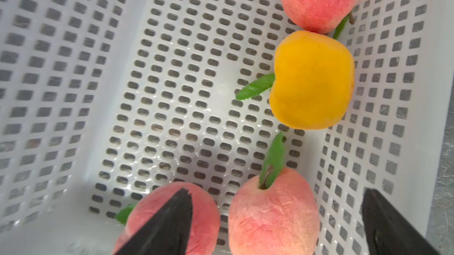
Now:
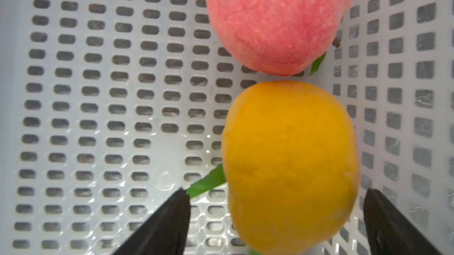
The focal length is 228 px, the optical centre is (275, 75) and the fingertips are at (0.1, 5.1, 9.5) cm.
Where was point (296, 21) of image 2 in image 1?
out of view
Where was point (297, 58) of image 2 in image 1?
[329, 13]
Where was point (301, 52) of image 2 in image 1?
[332, 9]
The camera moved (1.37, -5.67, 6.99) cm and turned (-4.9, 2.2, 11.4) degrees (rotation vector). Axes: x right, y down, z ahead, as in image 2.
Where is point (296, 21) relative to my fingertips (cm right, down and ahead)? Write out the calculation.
Match in image 1: out of view, so can't triangulate
Depth ≈ 9.1 cm
Right of the camera ≈ 0.8 cm
Down from the camera ≈ -2.0 cm
From the fingertips = (right, down, depth) - fingertips = (0.8, -2.0, 9.1) - (0.1, 5.1, 9.5) = (0.7, -7.1, -0.4) cm
Between the fingers? no
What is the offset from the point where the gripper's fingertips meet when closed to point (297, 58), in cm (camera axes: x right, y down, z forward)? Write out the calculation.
Match in image 1: (329, 13)
Lens distortion: small, but non-square pixels can throw off triangulation
Depth ≈ 9.8 cm
Right of the camera = (x - centre x) × depth / focal length = (297 - 275) × 9.8 / 228 = 0.9 cm
Down from the camera = (y - centre y) × depth / focal length = (58 - 75) × 9.8 / 228 = -0.7 cm
From the fingertips = (right, down, depth) - fingertips = (0.9, -0.7, 9.8) - (0.1, 5.1, 9.5) = (0.8, -5.8, 0.3) cm
Between the fingers? no
